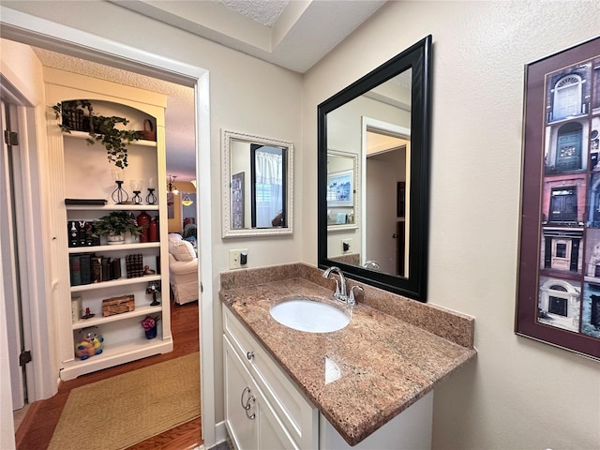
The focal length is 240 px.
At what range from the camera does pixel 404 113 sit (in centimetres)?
103

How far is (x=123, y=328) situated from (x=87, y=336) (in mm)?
255

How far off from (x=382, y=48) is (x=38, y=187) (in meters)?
2.33

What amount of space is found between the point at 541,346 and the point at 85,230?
2.84 m

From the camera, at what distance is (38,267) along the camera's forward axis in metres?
1.66

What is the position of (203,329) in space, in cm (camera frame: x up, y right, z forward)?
(-61, -56, 140)

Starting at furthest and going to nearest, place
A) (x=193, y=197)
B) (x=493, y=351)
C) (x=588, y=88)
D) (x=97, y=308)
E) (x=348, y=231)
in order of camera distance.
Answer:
(x=193, y=197), (x=97, y=308), (x=348, y=231), (x=493, y=351), (x=588, y=88)

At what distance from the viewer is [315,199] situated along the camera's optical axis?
1.58 m

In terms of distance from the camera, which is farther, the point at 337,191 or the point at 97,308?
the point at 97,308

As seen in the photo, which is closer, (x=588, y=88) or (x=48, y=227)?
(x=588, y=88)

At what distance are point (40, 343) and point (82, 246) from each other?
0.73 metres

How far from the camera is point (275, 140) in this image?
1.57 m

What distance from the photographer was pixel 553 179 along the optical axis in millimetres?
660

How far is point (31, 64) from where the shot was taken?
159cm

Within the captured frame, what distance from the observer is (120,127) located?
7.21 ft

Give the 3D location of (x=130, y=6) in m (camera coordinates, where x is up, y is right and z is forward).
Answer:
(1.00, -0.78, 1.10)

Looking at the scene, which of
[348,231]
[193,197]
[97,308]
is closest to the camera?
[348,231]

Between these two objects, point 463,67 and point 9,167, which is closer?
point 463,67

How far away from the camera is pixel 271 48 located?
1.41 m

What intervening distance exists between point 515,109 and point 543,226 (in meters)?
0.36

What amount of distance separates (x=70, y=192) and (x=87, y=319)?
42.8 inches

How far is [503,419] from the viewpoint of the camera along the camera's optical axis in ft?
2.52

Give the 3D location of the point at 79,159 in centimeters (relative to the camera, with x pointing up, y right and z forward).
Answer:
(55, -187, 204)
